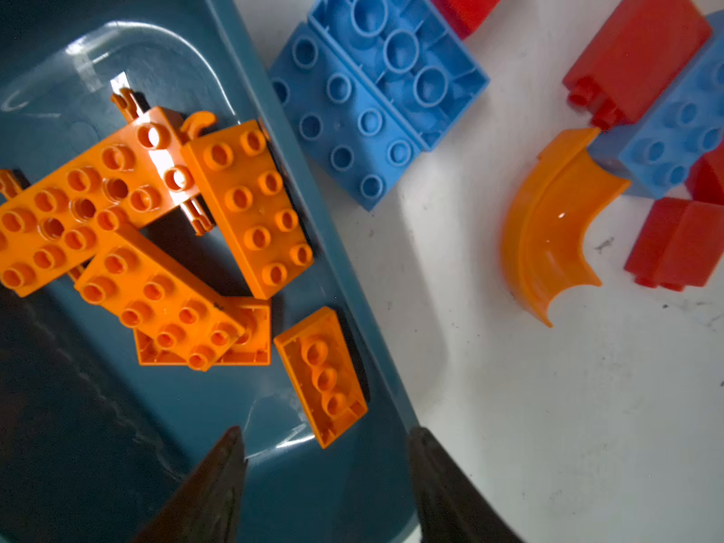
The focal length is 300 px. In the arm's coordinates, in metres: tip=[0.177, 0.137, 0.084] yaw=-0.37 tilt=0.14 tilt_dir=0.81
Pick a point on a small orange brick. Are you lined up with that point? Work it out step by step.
Small orange brick: pixel (321, 376)
Spot straight below the gripper: (313, 352)
Gap right in the picture ≈ 0.004 m
Gap up in the picture ≈ -0.012 m
Picture right, in the arm's axes = (cos(yaw), sin(yaw)) = (cos(-0.37), sin(-0.37)) = (0.932, -0.362)
Picture up, in the arm's axes = (-sin(yaw), cos(yaw)) = (0.362, 0.932)
Move = gap right × picture right + gap up × picture up = 0.004 × (0.932, -0.362) + (-0.012) × (0.362, 0.932) = (-0.001, -0.013) m
Goal = tip + move = (0.177, 0.137) + (-0.001, -0.013) = (0.176, 0.124) m
Length of the move = √((-0.001)² + (-0.013)²) = 0.013 m
Lined up (within 0.02 m)? 0.013 < 0.02, so yes
